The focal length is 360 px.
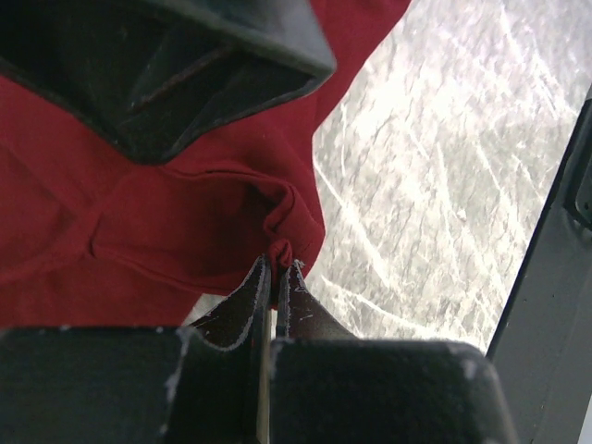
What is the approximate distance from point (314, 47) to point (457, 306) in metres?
0.23

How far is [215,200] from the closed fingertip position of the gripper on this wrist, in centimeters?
5.0

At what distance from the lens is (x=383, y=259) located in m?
0.24

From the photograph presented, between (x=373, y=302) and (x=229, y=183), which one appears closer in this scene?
(x=229, y=183)

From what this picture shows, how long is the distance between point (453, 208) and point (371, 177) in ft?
0.24

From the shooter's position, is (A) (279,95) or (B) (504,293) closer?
(A) (279,95)

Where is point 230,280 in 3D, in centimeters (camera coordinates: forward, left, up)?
(16.7, 2.9, -2.6)

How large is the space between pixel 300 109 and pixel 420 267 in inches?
5.26

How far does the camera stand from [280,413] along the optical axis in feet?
0.10

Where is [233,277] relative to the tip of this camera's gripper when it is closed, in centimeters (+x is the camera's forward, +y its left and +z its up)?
(1.8, 2.2, -0.7)

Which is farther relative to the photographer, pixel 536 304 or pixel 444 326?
pixel 536 304

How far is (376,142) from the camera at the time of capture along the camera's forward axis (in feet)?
0.78

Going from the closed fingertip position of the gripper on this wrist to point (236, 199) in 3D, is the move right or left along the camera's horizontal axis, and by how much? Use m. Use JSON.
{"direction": "left", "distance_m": 0.023}

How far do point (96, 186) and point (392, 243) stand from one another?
175 millimetres

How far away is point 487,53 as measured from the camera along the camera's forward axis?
28.6 cm

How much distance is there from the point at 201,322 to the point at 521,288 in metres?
0.29

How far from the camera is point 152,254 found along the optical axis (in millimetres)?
164

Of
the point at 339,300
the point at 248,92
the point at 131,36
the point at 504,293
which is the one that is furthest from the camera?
the point at 504,293

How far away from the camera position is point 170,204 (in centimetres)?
16.9

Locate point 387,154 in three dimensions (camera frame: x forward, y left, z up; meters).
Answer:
(0.242, -0.062, 0.047)

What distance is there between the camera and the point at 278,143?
182mm

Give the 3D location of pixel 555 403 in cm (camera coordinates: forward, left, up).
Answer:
(28.5, -20.8, -14.3)

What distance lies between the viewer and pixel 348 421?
0.095 ft

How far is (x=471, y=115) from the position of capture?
274 mm

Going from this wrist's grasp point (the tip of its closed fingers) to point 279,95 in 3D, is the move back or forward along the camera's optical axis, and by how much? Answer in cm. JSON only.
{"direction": "back", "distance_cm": 6.2}

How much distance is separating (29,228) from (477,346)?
286 mm

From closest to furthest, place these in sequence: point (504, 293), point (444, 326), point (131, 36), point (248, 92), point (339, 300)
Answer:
point (131, 36), point (248, 92), point (339, 300), point (444, 326), point (504, 293)
